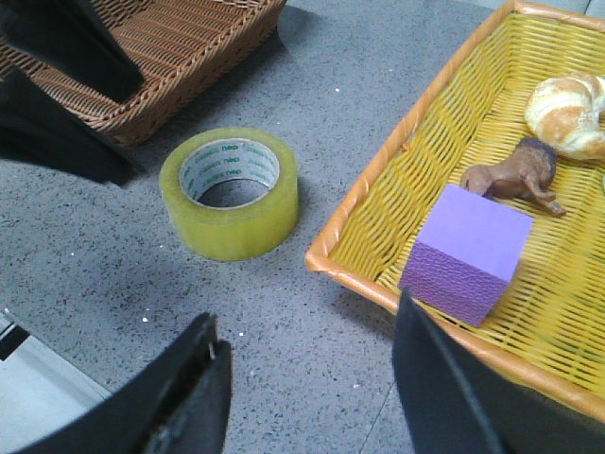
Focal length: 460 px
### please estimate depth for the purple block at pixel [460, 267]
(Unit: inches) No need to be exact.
Approx. 11 in

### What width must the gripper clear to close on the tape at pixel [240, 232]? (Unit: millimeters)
Approx. 104 mm

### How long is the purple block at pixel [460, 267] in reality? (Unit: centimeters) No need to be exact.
Approx. 8 cm

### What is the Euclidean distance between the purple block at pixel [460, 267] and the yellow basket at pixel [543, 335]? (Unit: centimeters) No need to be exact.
Approx. 9 cm

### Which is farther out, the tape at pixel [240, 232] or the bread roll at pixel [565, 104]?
The bread roll

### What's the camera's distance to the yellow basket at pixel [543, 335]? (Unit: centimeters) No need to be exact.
Approx. 32 cm

